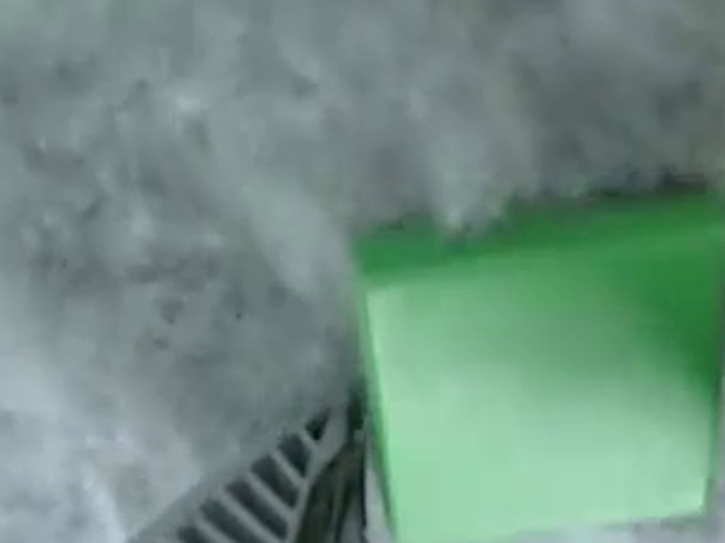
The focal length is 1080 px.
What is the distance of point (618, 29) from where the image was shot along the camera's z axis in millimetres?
97

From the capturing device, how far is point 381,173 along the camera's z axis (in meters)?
0.103

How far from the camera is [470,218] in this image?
0.106 meters

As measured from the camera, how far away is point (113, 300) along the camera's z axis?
4.28 inches

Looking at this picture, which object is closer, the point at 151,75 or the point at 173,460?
the point at 151,75

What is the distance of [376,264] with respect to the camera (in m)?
0.101

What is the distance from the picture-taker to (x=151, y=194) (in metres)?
0.103

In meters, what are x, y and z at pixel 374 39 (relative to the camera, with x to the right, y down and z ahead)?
(0.001, -0.021, 0.097)

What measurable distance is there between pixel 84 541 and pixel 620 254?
0.068m

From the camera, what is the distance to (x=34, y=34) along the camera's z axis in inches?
3.77

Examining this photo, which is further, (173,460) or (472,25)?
(173,460)

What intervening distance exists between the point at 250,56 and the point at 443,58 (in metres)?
0.017

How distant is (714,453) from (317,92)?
5.5 centimetres

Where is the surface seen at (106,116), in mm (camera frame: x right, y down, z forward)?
(-23, -14, 99)

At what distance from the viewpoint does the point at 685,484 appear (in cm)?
11.2

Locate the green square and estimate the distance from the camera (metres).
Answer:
(539,371), 0.104 metres

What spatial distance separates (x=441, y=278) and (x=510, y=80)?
0.76 inches
